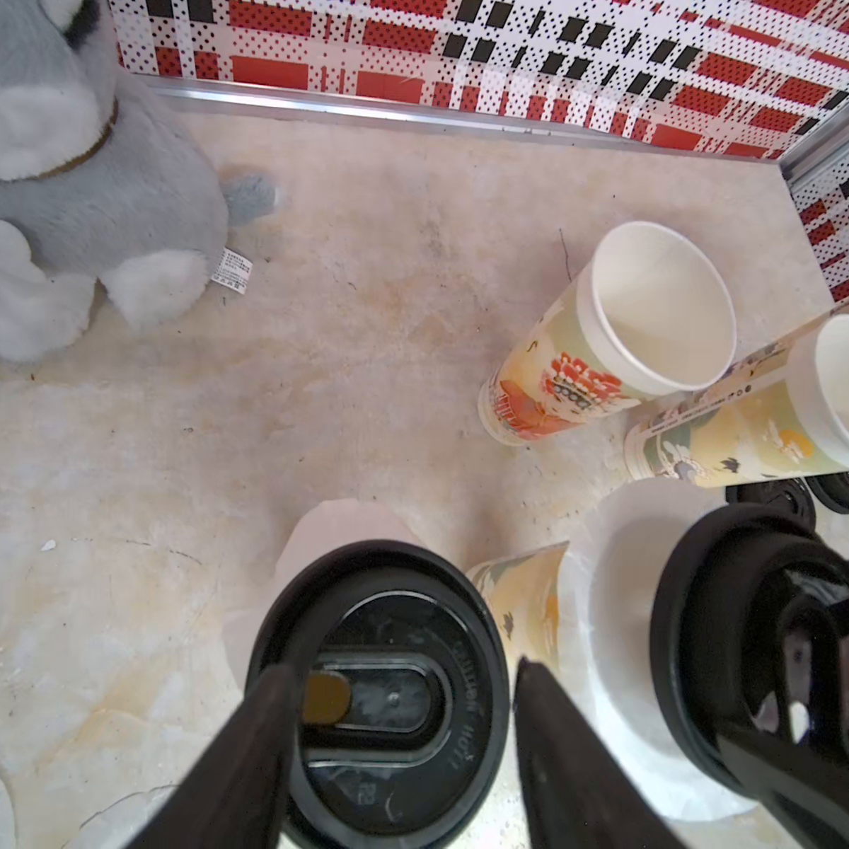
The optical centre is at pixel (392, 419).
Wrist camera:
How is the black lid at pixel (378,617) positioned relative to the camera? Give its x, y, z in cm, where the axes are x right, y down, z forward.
(-0.7, 5.8, 14.9)
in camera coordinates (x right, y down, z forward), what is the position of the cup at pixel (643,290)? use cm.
(14.5, -7.3, 28.8)
